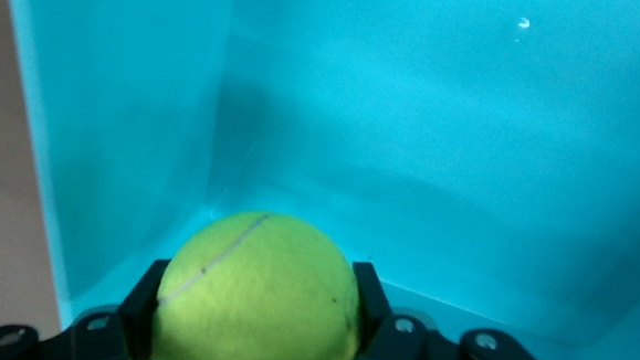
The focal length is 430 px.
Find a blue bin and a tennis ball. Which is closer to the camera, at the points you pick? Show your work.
Blue bin: pixel (388, 52), depth ≈ 17.3 cm
Tennis ball: pixel (255, 311), depth ≈ 11.7 cm
Depths: 11.7 < 17.3
Closer to the camera: tennis ball
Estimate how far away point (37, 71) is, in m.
0.095
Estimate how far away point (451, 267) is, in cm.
21.8
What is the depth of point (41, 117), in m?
0.102
